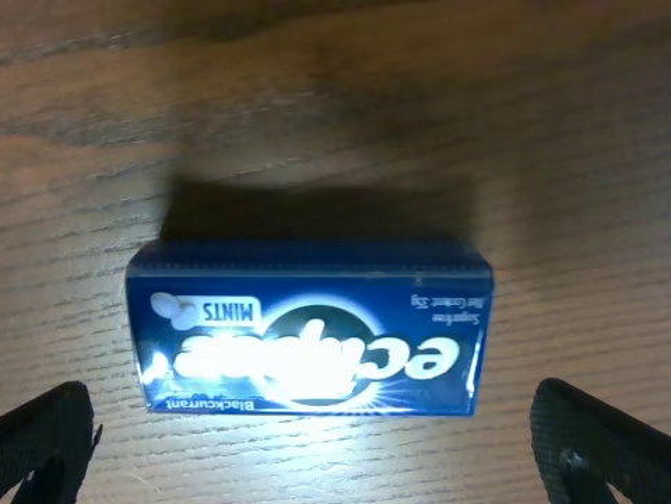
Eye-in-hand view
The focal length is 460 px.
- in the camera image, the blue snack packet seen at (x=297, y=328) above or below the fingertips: above
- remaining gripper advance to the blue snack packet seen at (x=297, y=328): 0.010 metres
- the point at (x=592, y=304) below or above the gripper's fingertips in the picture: above
